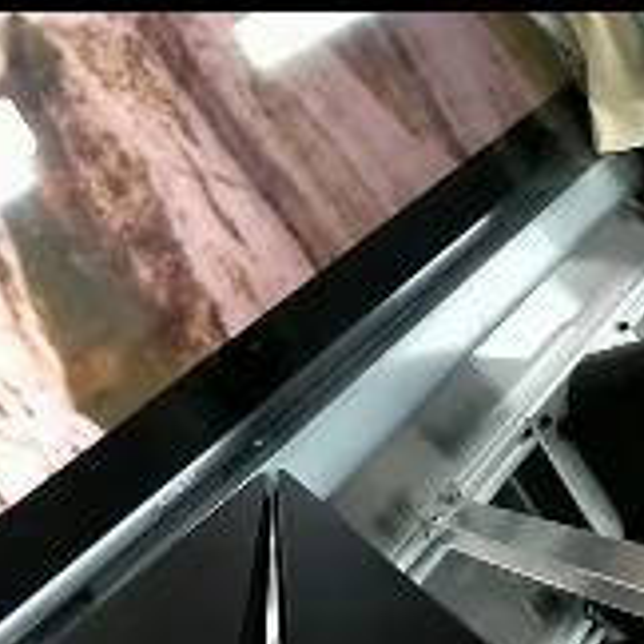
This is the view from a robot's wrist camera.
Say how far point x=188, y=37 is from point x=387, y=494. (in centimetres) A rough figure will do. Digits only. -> 30
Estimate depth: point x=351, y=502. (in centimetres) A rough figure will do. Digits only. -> 57
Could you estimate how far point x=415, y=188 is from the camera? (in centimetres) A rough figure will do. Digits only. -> 67
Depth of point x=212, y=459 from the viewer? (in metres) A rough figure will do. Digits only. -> 0.54
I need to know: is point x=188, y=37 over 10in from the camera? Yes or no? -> Yes
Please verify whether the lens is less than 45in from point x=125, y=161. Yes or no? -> Yes
